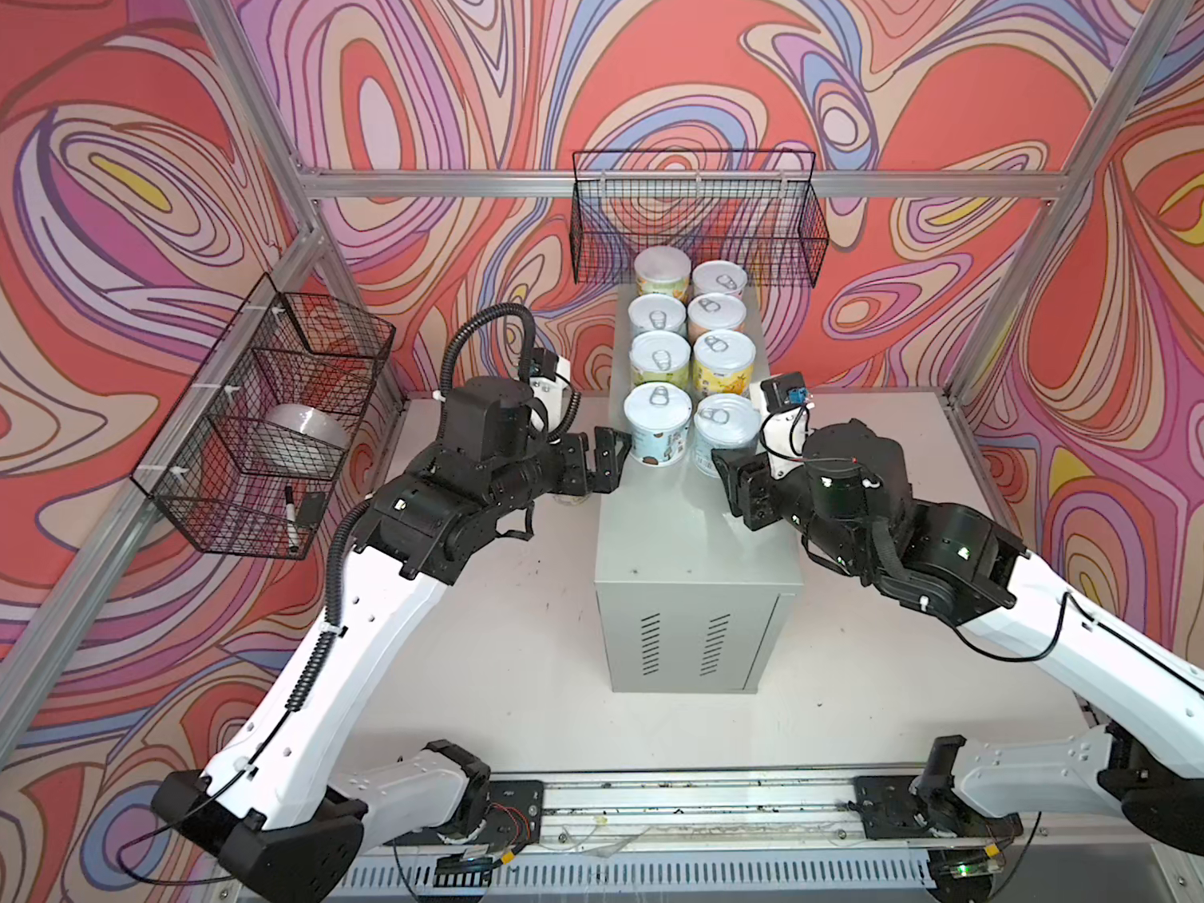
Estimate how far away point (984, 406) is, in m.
1.198
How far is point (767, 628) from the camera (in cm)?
66.6
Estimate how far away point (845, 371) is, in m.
1.260
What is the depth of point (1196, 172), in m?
0.729
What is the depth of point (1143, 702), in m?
0.394
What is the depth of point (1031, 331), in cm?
105.6
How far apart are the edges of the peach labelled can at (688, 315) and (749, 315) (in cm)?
7.9
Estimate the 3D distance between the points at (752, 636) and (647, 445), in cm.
25.9
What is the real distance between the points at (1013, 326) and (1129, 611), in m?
0.536
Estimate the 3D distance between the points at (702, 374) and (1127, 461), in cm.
63.0
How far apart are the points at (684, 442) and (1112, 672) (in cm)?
41.9
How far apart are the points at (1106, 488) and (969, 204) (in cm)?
50.3
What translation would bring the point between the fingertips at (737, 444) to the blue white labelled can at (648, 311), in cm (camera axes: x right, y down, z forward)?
-9.8, -17.3, 11.8
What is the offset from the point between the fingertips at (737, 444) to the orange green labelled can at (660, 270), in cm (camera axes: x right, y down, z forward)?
-8.2, -23.5, 14.4
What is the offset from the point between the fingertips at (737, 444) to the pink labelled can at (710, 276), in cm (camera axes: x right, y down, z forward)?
-1.3, -23.4, 16.9
